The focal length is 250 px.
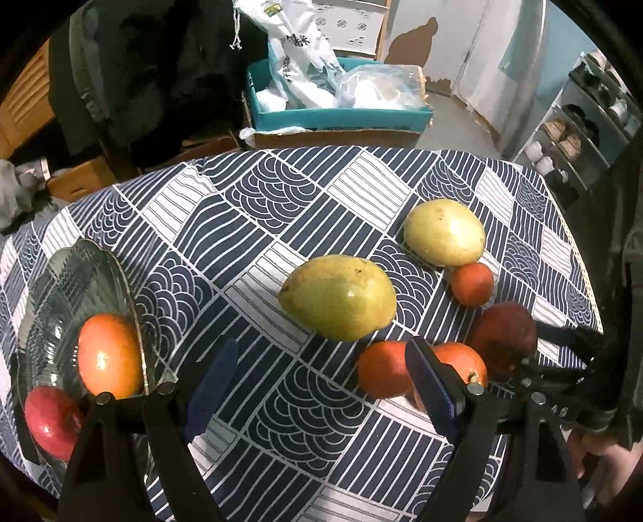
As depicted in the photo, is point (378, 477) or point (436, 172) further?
point (436, 172)

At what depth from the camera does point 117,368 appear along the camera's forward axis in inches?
4.54

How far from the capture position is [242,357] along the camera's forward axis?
0.531 ft

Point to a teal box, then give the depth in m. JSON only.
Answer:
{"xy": [342, 117], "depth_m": 0.359}

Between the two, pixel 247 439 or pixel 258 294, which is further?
pixel 258 294

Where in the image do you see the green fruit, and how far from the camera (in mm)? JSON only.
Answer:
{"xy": [339, 297], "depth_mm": 143}

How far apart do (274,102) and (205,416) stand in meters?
0.50

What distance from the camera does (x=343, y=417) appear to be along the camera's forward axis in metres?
0.16

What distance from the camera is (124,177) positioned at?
557 mm

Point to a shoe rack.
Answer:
(582, 132)

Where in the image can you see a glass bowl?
(64, 281)

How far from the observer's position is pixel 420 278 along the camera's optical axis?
228 mm

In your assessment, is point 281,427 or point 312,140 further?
point 312,140

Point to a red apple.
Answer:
(52, 418)

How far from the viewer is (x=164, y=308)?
0.17 metres

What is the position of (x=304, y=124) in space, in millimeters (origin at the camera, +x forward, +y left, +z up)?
(358, 26, 243)

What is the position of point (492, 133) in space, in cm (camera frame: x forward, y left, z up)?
(112.1, -112.5, 89.5)

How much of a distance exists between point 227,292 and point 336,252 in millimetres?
102

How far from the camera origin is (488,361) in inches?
6.64

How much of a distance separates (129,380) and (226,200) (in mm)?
176

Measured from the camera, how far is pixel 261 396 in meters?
0.15

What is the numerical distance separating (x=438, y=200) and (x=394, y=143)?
12.54 inches
